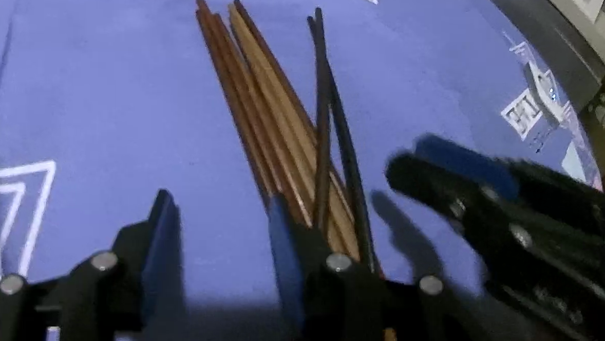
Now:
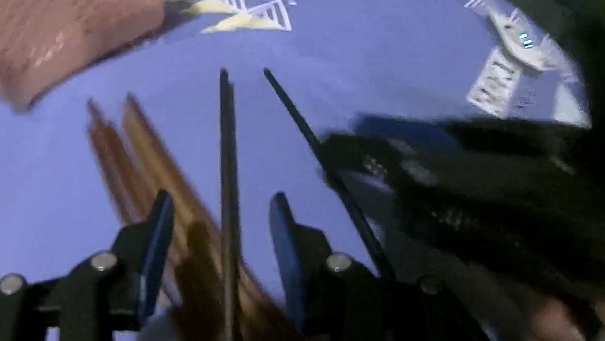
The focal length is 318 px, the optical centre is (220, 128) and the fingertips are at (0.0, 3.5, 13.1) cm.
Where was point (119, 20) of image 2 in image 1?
out of view
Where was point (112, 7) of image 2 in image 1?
out of view
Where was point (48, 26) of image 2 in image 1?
out of view
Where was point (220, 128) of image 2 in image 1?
[316, 50]
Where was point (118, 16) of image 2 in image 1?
out of view
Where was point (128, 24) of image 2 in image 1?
out of view
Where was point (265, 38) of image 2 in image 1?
[355, 2]
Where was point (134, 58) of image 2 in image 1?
out of view
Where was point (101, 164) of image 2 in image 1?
[208, 44]
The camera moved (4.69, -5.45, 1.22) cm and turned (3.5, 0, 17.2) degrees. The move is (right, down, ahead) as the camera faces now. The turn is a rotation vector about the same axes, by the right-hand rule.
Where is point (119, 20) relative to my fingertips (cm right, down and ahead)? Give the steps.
In image 1: out of view, so can't triangulate
Depth by eye ≈ 22.9 cm
Right of the camera ≈ -7.8 cm
Down from the camera ≈ -8.4 cm
Offset = (right, down, depth) − fingertips = (-7.8, -8.4, 22.9) − (0.0, 3.5, 13.1) = (-7.8, -11.9, 9.8) cm
Between the fingers? no
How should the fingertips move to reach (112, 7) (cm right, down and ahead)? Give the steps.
In image 1: out of view, so can't triangulate
Depth by eye ≈ 21.7 cm
Right of the camera ≈ -8.1 cm
Down from the camera ≈ -9.1 cm
Offset = (right, down, depth) − fingertips = (-8.1, -9.1, 21.7) − (0.0, 3.5, 13.1) = (-8.1, -12.6, 8.6) cm
Between the fingers? no
